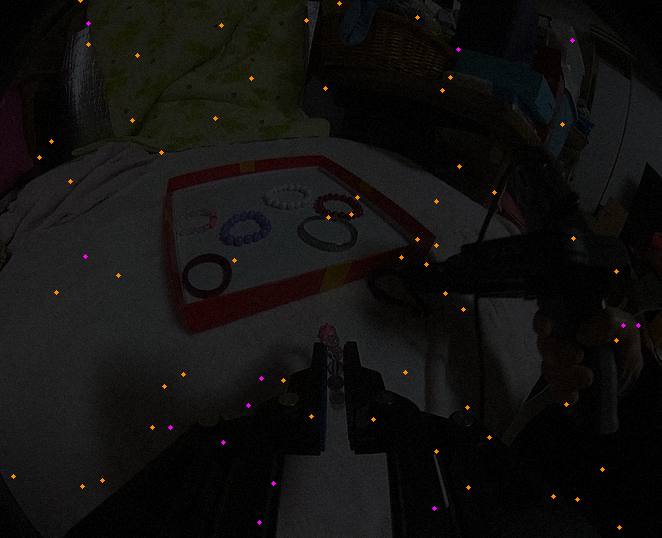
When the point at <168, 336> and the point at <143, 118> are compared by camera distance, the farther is the point at <143, 118>.
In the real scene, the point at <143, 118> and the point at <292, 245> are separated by 820 mm, point to point.
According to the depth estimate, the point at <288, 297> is 202 mm from the camera.
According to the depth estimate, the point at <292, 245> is 256 mm from the camera.
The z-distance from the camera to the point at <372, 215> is 330 mm.
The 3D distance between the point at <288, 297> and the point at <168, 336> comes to 105 mm.
